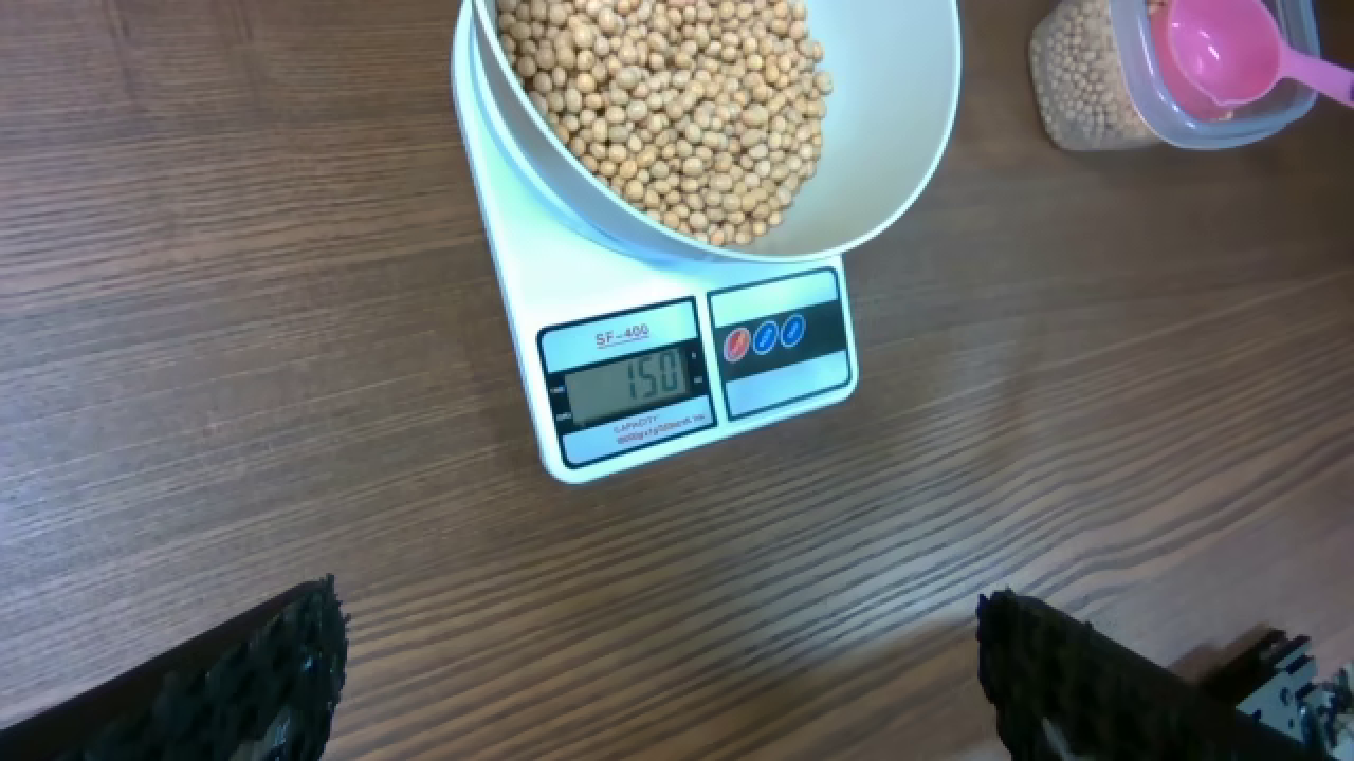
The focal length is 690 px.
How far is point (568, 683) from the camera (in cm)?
27.4
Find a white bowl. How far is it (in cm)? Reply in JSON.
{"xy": [891, 39], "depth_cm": 25.6}
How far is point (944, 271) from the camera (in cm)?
36.5
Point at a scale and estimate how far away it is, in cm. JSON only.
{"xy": [684, 349], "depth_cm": 28.0}
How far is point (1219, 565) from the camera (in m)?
0.448
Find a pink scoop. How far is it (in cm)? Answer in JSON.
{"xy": [1234, 53], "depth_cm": 38.6}
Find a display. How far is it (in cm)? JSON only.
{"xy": [618, 387], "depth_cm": 27.0}
